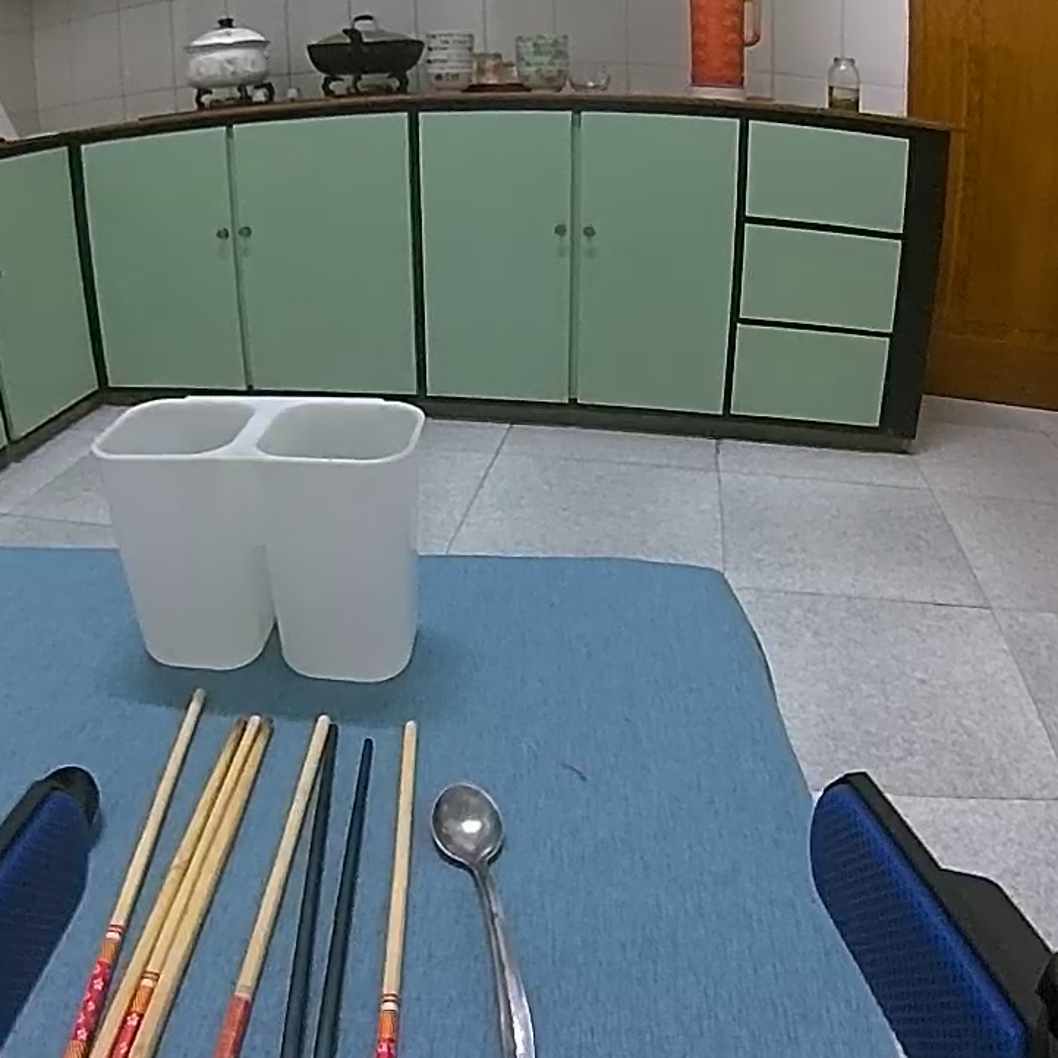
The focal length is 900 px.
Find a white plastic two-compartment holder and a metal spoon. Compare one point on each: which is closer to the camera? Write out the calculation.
White plastic two-compartment holder: at (257, 510), depth ≈ 40.0 cm
Metal spoon: at (468, 827), depth ≈ 33.9 cm
Comparison: 33.9 < 40.0
Closer to the camera: metal spoon
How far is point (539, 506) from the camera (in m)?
1.77
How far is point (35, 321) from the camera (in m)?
2.08
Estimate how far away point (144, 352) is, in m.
2.34
